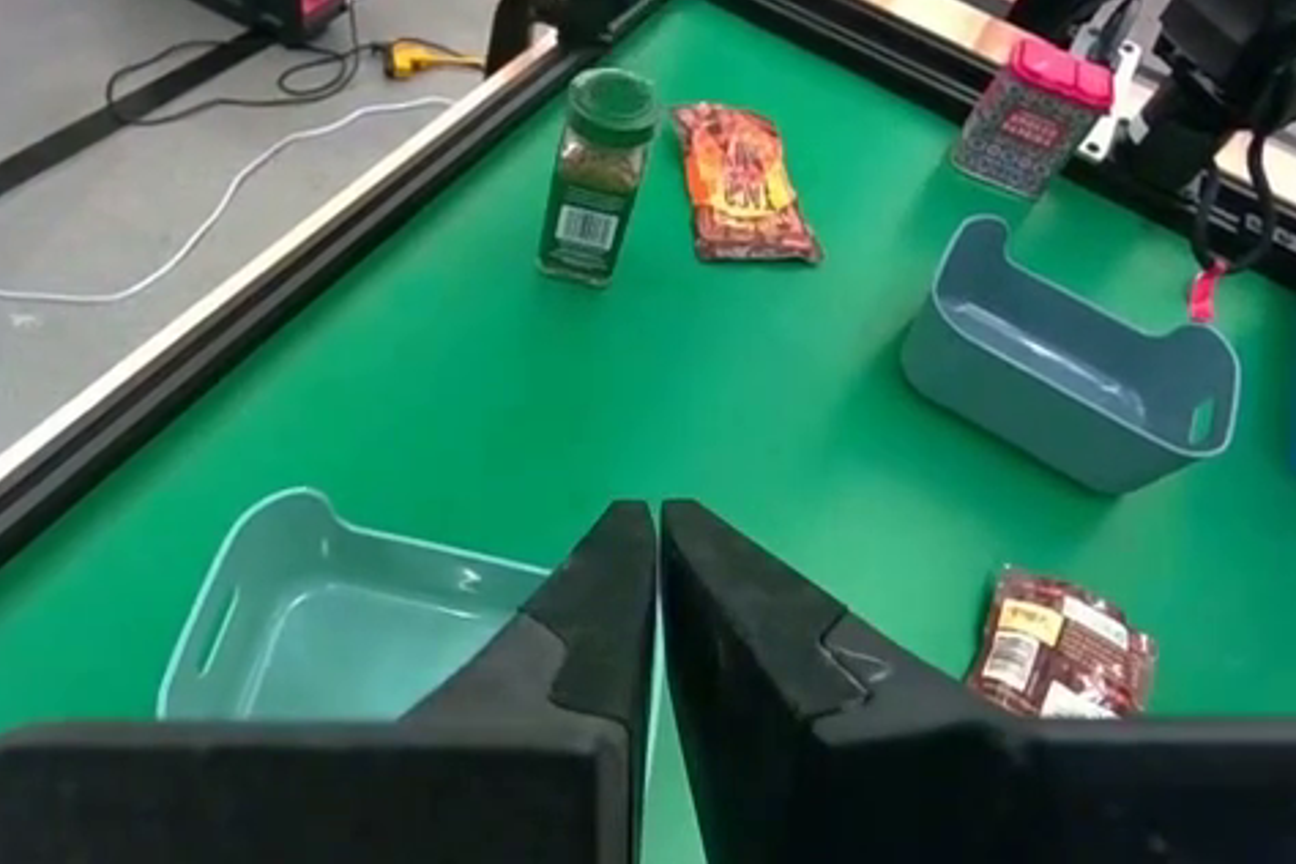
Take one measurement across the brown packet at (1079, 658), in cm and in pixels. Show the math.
Real span ~ 7.1 cm
Edges: (984, 629), (1149, 680)
Span in the image = sqrt((1149 - 984)**2 + (680 - 629)**2) = 173 px
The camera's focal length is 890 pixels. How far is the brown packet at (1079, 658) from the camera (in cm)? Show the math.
Distance from the camera = focal length * real span / span in the image = 890 * 7.1 / 173 = 36.5 cm
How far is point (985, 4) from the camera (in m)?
2.536
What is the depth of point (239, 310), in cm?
42.2
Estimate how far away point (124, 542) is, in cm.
36.0
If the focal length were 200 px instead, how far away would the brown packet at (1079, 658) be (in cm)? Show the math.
Distance from the camera = focal length * real span / span in the image = 200 * 7.1 / 173 = 8.2 cm
